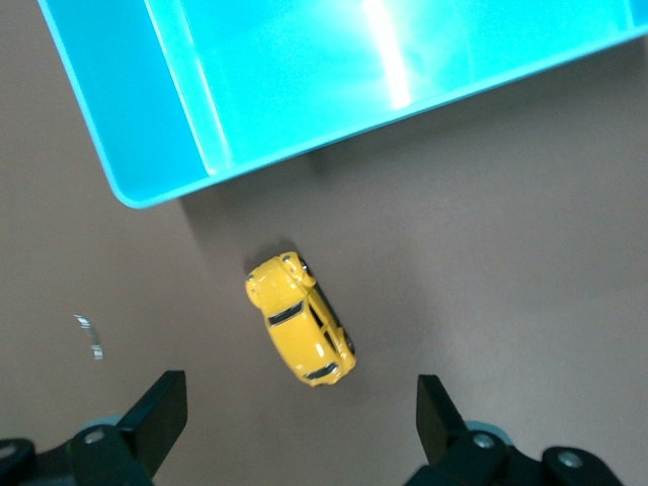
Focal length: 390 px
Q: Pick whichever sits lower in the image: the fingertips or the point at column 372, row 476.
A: The point at column 372, row 476
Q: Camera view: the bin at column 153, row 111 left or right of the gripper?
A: Left
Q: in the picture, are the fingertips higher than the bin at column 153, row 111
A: No
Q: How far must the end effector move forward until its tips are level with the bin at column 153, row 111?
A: 96 mm
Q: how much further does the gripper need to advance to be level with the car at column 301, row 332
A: 109 mm
